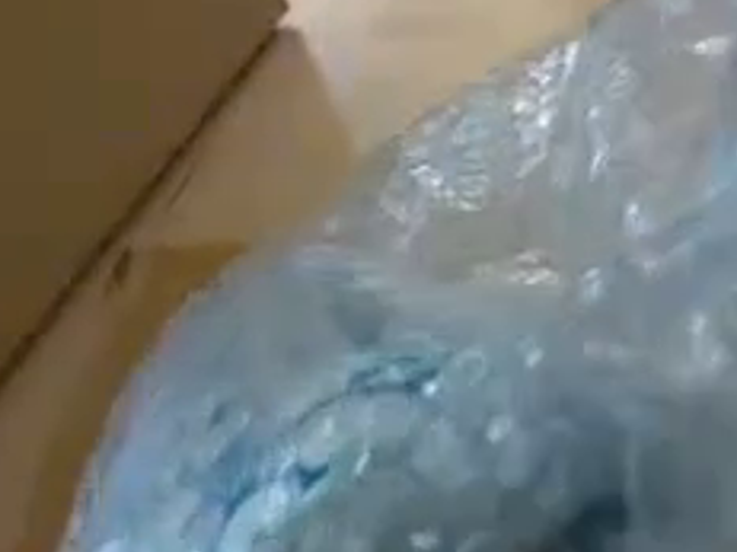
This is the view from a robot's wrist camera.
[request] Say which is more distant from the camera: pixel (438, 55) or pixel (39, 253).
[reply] pixel (438, 55)
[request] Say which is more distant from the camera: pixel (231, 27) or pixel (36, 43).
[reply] pixel (231, 27)
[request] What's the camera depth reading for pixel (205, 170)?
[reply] ~0.337 m
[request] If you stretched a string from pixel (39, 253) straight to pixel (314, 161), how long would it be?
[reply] ~0.080 m
